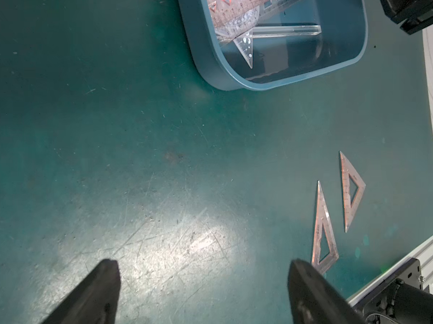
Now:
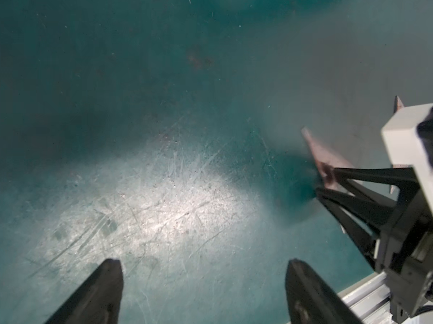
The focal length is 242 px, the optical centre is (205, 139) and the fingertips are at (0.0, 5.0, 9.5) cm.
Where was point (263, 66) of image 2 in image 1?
[224, 152]
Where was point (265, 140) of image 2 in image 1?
[231, 207]
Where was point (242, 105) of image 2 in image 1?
[210, 183]
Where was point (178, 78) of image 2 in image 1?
[158, 173]
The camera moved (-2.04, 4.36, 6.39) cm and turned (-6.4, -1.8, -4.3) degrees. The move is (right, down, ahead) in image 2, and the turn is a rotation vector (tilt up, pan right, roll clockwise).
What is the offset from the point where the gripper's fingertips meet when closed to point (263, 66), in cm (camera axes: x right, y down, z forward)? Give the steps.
In image 1: (224, 152)
Lens distortion: small, but non-square pixels can throw off triangulation
Estimated depth ≈ 21.5 cm
Right of the camera ≈ 5.2 cm
Down from the camera ≈ -6.1 cm
From the fingertips = (right, down, depth) - fingertips = (5.2, -6.1, 21.5) - (0.0, 5.0, 9.5) = (5.2, -11.1, 12.0) cm
Is that point where the fingertips would close? no
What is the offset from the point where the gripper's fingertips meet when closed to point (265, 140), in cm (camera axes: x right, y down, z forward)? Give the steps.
In image 1: (231, 207)
Lens distortion: small, but non-square pixels can throw off triangulation
Estimated depth ≈ 22.2 cm
Right of the camera = (x - centre x) × depth / focal length = (265 - 205) × 22.2 / 242 = 5.5 cm
Down from the camera = (y - centre y) × depth / focal length = (140 - 139) × 22.2 / 242 = 0.1 cm
From the fingertips = (right, down, depth) - fingertips = (5.5, 0.1, 22.2) - (0.0, 5.0, 9.5) = (5.5, -4.9, 12.7) cm
Is that point where the fingertips would close? no
